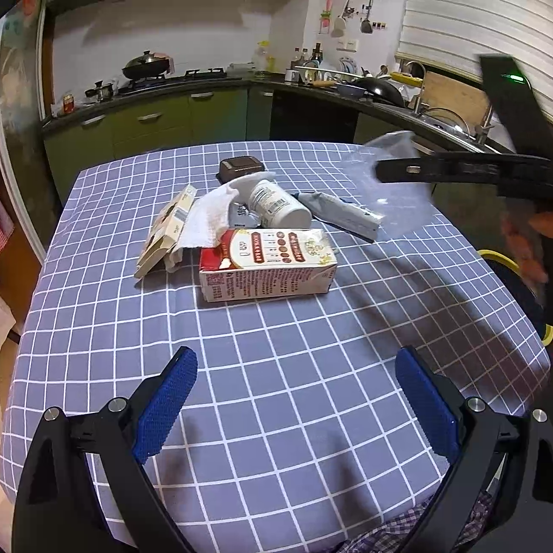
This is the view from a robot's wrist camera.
- white bottle in view: Yes.
- the worktop near (295, 383) distance from viewpoint (cm): 17.8
